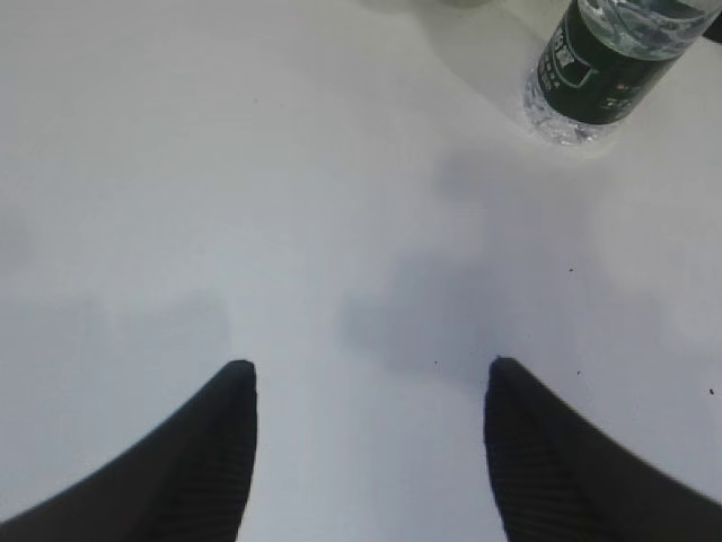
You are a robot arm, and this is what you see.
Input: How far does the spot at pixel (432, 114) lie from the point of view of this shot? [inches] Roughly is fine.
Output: 13 inches
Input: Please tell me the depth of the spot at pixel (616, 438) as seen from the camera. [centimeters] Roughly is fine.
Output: 28 centimeters
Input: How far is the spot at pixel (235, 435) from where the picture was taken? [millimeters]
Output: 102 millimeters
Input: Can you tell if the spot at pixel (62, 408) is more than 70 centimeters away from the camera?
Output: No
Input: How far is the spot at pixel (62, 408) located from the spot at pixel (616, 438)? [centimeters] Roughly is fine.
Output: 27 centimeters
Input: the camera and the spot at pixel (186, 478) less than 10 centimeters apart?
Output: Yes
